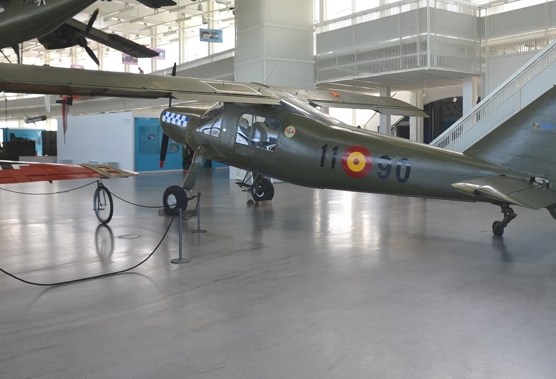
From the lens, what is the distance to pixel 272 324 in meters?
4.19

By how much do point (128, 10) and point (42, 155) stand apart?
10605mm

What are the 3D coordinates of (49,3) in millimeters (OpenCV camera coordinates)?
(-5684, -4638, 11436)

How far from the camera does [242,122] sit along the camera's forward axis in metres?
9.46

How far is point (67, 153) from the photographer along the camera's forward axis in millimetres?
26406

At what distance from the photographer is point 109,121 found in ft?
77.0

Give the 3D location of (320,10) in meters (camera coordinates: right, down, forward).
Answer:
(2.49, -10.50, 26.46)

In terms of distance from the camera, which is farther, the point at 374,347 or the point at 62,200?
the point at 62,200

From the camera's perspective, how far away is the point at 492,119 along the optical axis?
1214 cm

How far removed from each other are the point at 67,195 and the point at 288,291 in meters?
11.1

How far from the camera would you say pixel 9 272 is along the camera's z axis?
20.0 feet

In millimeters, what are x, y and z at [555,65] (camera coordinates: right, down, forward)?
(6883, -3081, 11056)

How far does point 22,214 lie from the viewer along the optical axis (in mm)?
10636

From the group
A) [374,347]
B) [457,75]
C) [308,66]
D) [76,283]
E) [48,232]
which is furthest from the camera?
[308,66]

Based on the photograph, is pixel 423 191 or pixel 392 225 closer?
pixel 423 191

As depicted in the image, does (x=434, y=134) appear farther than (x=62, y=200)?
Yes

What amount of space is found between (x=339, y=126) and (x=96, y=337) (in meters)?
5.81

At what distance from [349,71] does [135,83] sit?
987 centimetres

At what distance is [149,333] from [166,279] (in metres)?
1.59

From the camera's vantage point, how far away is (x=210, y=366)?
134 inches

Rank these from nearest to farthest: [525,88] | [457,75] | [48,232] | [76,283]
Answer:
[76,283], [48,232], [525,88], [457,75]

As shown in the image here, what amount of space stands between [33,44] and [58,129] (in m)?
8.24

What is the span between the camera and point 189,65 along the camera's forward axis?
1181 inches
